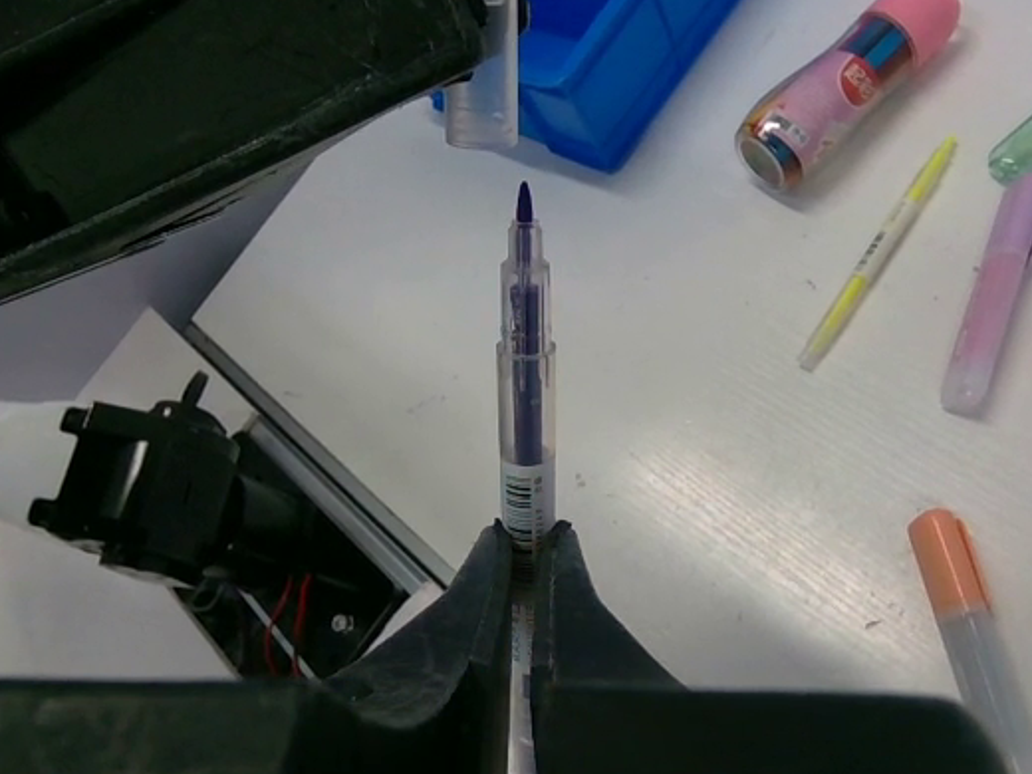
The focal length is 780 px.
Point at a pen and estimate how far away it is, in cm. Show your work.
Position in the image: (907, 211)
Endpoints: (803, 368), (954, 139)
Size in pixels = √((954 − 803)² + (368 − 139)²) = 274 px
True size ≈ 14.4 cm
Depth = focal length × true size / size in pixels = 780 × 14.4 / 274 = 41.0 cm
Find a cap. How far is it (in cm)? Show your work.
Position in the image: (937, 534)
Endpoints: (930, 510), (964, 612)
Size in pixels = √((964 − 930)² + (612 − 510)²) = 108 px
True size ≈ 4.3 cm
Depth = focal length × true size / size in pixels = 780 × 4.3 / 108 = 31.1 cm
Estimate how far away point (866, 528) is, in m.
0.352
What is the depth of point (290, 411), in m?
0.543
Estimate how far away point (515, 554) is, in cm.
13.1
